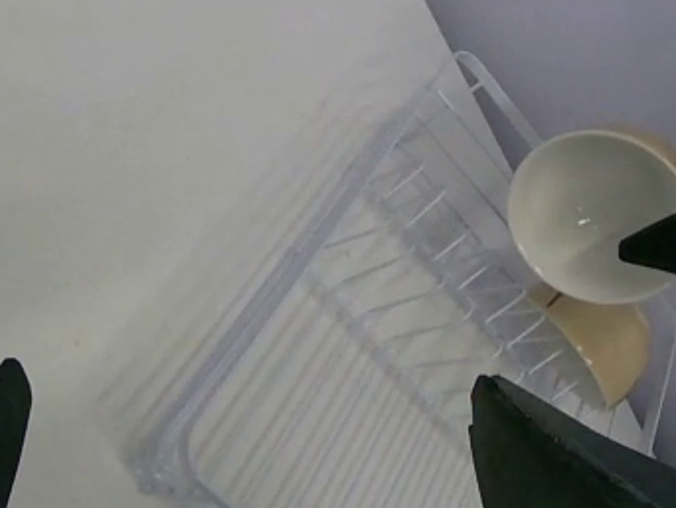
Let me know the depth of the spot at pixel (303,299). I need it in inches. about 22.3 inches
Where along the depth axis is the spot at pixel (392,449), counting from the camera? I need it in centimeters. about 57.4 centimeters
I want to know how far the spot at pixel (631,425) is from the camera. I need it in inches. about 31.3 inches
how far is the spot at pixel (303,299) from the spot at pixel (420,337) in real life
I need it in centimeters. about 11.7 centimeters
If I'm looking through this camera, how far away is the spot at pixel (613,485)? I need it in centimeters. about 9.1 centimeters
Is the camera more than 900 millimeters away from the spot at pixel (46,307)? no
